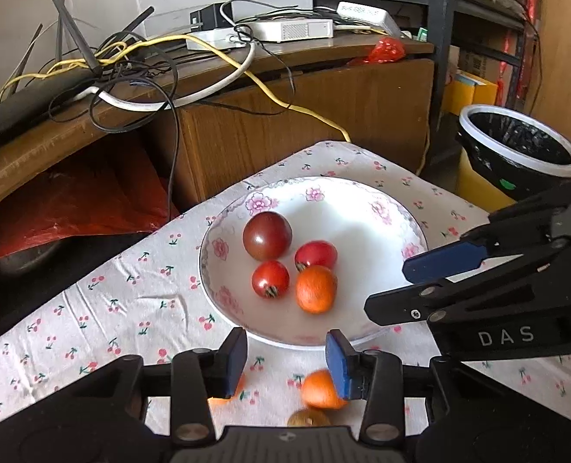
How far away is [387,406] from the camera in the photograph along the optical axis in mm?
65

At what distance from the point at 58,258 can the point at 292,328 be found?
0.31 meters

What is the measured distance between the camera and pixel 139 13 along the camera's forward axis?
0.46 metres

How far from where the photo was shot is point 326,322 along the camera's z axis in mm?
228

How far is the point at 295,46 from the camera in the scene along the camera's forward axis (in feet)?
1.26

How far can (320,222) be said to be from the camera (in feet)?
1.00

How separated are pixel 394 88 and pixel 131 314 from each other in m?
0.47

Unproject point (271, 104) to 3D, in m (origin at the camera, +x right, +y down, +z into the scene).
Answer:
(-0.016, -0.145, 0.351)

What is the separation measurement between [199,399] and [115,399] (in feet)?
0.07

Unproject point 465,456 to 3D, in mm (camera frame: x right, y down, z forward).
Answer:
(33, 40, 41)

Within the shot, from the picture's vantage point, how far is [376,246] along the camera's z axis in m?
0.28

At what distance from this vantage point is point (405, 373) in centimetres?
9.4

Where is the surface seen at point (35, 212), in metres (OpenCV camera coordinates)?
(-0.286, -0.029, 0.291)

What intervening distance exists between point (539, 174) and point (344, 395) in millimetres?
511

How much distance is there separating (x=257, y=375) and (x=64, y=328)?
0.18 meters

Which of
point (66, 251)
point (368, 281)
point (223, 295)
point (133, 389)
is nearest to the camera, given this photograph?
point (133, 389)

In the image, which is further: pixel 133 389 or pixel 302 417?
pixel 302 417

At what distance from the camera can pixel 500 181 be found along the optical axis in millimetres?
461

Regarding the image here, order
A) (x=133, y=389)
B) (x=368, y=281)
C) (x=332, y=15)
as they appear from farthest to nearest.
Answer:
1. (x=332, y=15)
2. (x=368, y=281)
3. (x=133, y=389)

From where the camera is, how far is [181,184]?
0.41 m

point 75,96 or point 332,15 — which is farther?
point 332,15

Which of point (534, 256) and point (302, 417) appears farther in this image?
point (302, 417)

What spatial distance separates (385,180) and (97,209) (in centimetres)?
33.8
